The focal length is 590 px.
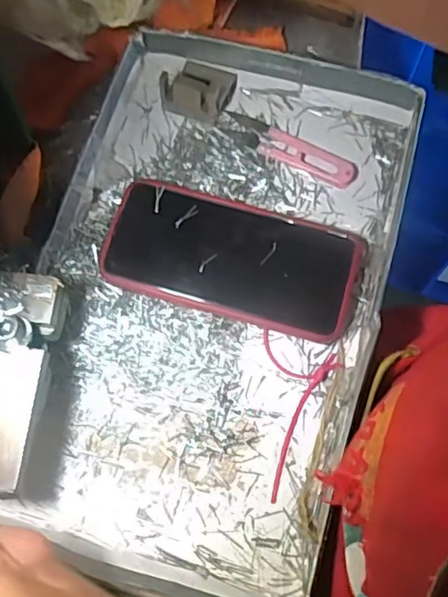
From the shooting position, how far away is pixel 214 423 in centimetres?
36.1

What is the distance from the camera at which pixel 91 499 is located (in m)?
0.343

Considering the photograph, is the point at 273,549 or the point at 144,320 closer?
the point at 273,549

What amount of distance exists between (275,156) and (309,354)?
0.480 feet

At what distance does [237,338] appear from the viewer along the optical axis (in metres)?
0.382

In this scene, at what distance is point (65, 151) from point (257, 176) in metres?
0.141

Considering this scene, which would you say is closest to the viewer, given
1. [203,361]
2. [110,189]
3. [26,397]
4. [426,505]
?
[426,505]

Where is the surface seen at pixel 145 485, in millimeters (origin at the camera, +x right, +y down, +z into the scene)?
(-48, 113, 347)

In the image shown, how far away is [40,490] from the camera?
0.344 m

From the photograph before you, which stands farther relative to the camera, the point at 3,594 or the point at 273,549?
the point at 273,549

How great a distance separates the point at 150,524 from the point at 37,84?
31.7 centimetres

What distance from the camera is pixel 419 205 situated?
847 millimetres

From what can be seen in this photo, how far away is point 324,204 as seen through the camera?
1.373 feet

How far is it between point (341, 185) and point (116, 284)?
0.171 metres

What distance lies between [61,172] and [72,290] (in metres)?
0.104

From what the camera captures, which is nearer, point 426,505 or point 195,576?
point 426,505

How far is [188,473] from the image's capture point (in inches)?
13.78

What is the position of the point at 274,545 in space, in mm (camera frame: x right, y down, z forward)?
(30, 146, 335)

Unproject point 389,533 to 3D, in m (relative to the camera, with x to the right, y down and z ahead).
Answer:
(0.077, 0.109, 0.265)

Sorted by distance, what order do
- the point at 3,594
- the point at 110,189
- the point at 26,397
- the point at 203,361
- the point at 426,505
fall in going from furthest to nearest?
the point at 110,189 > the point at 203,361 > the point at 26,397 > the point at 426,505 > the point at 3,594

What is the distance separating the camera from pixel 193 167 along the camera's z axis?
427mm

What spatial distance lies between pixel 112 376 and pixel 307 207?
0.178 metres

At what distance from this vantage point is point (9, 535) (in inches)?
9.89
